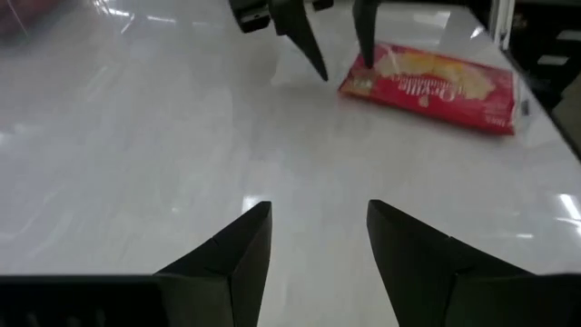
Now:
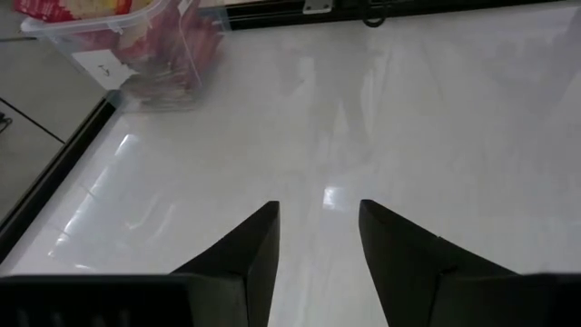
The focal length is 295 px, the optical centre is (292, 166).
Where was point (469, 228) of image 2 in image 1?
[310, 204]
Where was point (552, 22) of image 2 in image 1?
[425, 19]
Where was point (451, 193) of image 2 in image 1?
[298, 165]
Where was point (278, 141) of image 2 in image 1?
[109, 99]
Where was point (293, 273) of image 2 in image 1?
[67, 261]
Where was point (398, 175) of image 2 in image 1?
[244, 144]
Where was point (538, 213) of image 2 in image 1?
[385, 189]
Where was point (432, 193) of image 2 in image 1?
[277, 164]
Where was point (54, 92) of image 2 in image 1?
out of view
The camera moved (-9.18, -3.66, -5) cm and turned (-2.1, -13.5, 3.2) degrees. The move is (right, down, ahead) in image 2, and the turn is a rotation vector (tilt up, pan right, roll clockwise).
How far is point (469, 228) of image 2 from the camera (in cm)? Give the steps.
In image 1: (310, 204)
Lens distortion: small
With the camera's turn undone = (310, 204) rotated by (2.1, 13.5, -3.2) degrees = (384, 191)
Parallax in x = 384 - 469 = -85 px
Pixels from centre = 384 - 292 = 92 px
Depth = (focal length · move right - pixels from centre · move ahead) / parallax = (295 · (-9.18) - 92 · (-5)) / (-85) = (-2708.1 - (-460)) / (-85) = -2248.1 / (-85) = 26.4 cm
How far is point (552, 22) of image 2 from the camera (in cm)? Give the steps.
In image 1: (425, 19)
Lens distortion: small
With the camera's turn undone = (425, 19) rotated by (2.1, 13.5, -3.2) degrees = (514, -29)
Parallax in y = -29 - 22 = -51 px
Pixels from centre = -29 - 166 = -195 px
Depth = (focal length · move down - pixels from centre · move ahead) / parallax = (295 · (-3.66) - (-195) · (-5)) / (-51) = (-1079.7 - 975) / (-51) = -2054.7 / (-51) = 40.3 cm
